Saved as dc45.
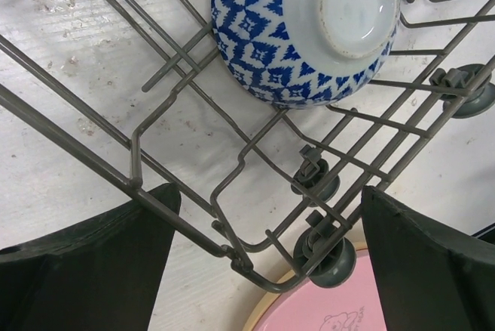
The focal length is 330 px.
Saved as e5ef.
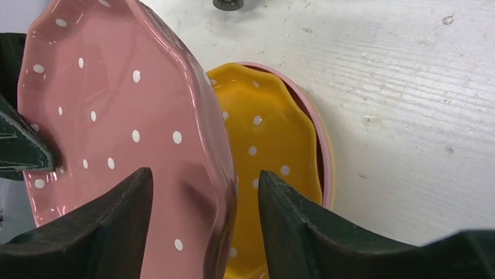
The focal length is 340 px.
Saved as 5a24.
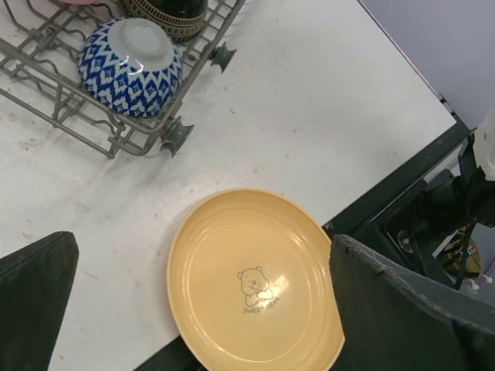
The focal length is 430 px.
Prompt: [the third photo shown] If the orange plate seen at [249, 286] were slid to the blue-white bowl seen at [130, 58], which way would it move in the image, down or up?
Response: up

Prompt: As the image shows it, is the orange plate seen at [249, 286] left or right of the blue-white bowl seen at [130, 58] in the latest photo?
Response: right

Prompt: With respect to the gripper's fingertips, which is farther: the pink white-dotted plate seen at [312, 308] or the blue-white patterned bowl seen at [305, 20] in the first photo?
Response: pink white-dotted plate

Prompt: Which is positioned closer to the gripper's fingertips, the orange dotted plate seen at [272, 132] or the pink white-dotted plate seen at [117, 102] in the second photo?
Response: pink white-dotted plate

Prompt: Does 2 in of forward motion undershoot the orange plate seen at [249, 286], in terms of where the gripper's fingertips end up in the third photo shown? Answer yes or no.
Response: yes

